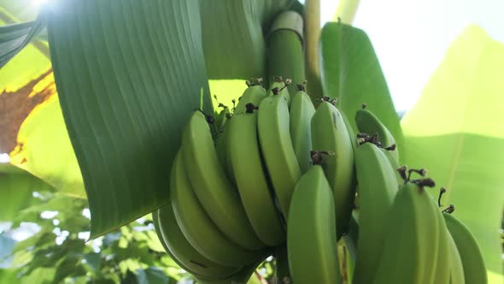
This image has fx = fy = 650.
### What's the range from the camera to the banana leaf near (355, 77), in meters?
Maybe 0.969 m.

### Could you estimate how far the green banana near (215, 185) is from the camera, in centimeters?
Estimated at 62.5 cm.

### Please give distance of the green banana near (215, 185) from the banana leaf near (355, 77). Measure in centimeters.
Straight line: 41.7 cm.

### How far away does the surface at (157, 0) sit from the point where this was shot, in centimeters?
It's roughly 71.5 cm from the lens.

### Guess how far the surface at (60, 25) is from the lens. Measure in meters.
Looks like 0.636 m.

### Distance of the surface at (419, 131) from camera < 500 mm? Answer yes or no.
No

